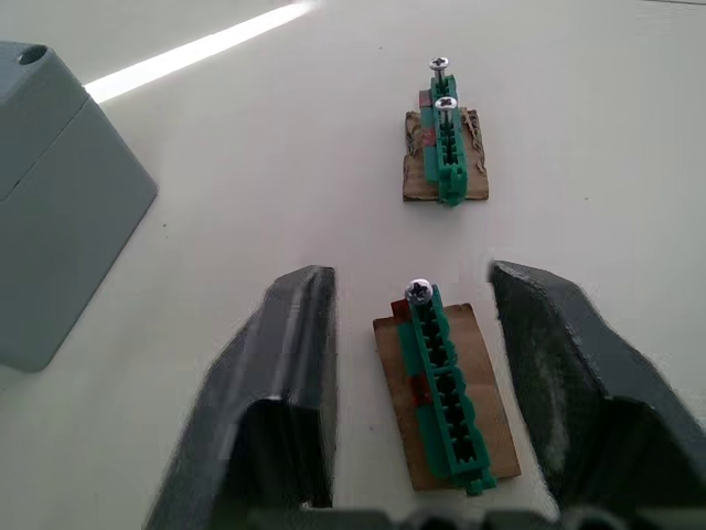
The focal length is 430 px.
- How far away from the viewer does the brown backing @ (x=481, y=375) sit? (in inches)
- approx. 4.1 inches
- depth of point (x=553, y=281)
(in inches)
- approx. 3.1 inches
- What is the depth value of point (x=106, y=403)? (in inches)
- approx. 4.6 inches
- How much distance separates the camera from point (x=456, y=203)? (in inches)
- approx. 5.3 inches
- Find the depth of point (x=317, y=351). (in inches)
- approx. 2.7 inches
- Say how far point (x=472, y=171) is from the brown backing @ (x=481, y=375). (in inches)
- approx. 2.6 inches
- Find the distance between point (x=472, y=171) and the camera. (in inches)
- approx. 5.5 inches
